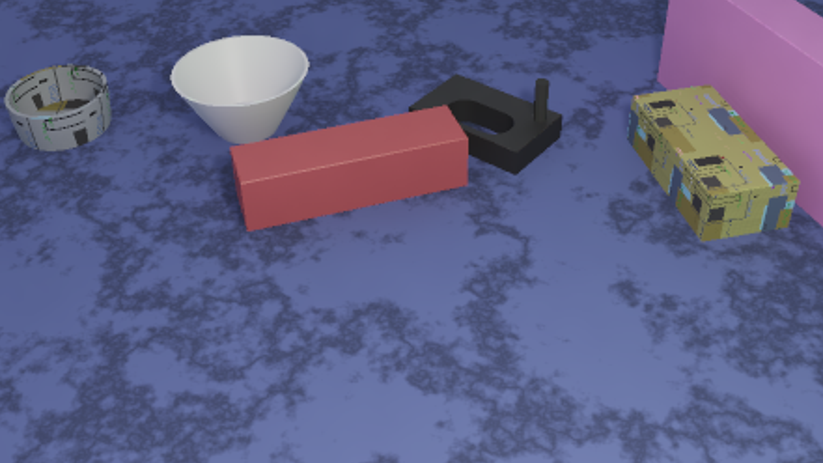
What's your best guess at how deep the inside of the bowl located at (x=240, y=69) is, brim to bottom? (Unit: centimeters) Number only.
4

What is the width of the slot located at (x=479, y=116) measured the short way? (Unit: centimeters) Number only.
3

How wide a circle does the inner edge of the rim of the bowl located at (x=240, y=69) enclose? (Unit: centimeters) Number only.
10

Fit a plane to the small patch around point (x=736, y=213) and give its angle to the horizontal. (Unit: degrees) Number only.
90

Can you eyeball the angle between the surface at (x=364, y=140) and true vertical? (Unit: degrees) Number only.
90

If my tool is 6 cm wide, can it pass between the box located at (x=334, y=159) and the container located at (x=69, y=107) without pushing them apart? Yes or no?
yes

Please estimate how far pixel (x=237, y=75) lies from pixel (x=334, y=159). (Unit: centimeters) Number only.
16

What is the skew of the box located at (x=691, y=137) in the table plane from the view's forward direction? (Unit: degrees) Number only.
12

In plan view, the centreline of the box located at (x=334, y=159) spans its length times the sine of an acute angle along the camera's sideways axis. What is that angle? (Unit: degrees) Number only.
73

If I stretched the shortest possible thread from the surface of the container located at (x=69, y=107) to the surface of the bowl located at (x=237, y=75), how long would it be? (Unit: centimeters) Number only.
6

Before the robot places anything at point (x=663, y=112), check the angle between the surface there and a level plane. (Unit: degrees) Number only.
1

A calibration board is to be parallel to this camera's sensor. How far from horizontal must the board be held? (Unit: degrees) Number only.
49

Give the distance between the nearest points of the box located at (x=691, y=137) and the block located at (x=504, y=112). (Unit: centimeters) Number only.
5

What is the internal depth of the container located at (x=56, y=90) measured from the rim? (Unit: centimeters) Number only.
3

